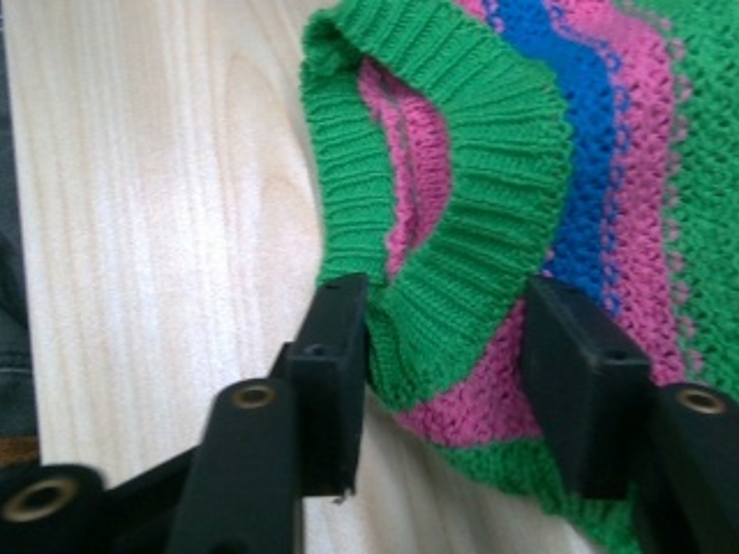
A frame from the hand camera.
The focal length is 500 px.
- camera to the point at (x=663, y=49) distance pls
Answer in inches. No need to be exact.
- around 4 inches
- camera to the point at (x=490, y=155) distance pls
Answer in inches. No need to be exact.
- around 4 inches
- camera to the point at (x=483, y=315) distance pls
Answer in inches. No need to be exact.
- around 4 inches
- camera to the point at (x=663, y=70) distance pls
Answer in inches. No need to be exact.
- around 4 inches
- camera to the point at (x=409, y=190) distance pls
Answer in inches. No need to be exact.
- around 4 inches
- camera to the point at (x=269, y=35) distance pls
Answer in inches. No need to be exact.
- around 6 inches
